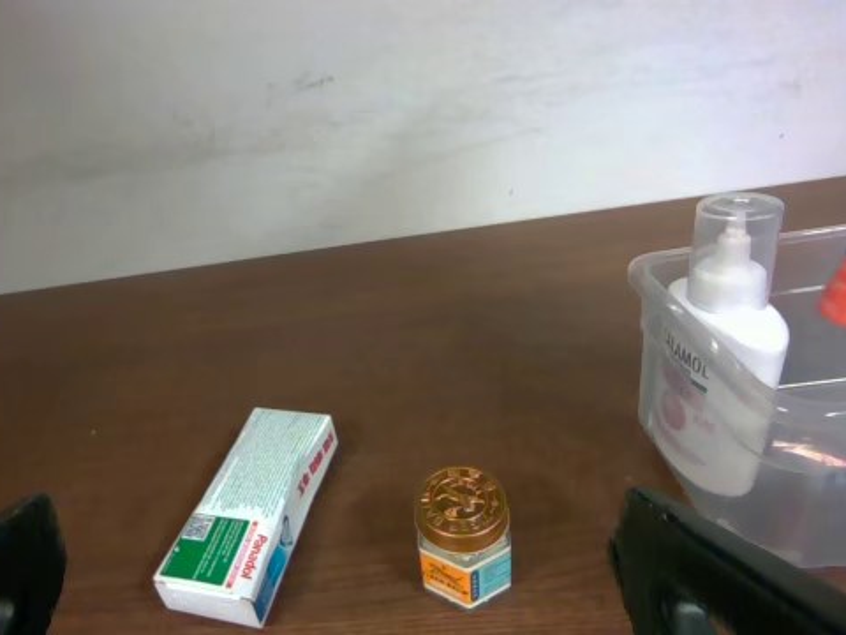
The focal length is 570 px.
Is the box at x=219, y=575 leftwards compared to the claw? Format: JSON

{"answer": true}

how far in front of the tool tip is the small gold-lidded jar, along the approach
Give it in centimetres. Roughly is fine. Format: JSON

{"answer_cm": 11}

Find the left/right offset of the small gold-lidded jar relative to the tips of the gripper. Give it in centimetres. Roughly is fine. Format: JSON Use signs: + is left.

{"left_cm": -5}

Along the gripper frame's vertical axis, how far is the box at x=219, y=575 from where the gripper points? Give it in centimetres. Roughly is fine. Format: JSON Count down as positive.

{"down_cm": 14}

